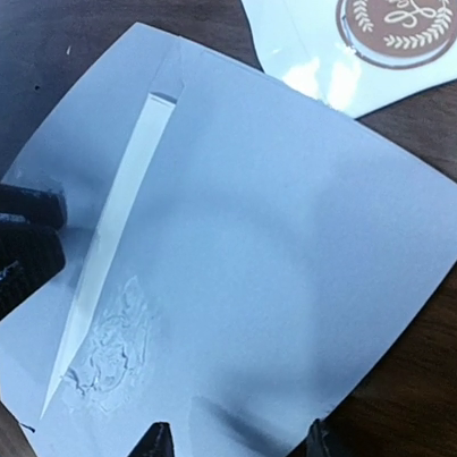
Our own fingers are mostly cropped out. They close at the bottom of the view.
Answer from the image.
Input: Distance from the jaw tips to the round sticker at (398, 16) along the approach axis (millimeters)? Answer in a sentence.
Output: The round sticker at (398, 16) lies ahead of the gripper tips, along the gripper axis, by 33 millimeters.
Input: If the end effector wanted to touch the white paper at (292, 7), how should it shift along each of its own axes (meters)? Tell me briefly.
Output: Shift 0.015 meters right, 0.109 meters up and 0.052 meters forward.
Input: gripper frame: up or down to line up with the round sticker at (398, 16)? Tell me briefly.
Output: Go up.
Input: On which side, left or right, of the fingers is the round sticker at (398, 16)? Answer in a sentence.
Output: The round sticker at (398, 16) is positioned to the gripper's right.
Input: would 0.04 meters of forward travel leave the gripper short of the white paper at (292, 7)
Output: Yes.
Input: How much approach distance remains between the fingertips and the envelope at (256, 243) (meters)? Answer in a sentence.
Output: To be level with the envelope at (256, 243), the gripper must still advance 0.031 meters.
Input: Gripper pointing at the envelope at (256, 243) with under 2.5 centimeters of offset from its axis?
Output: No.
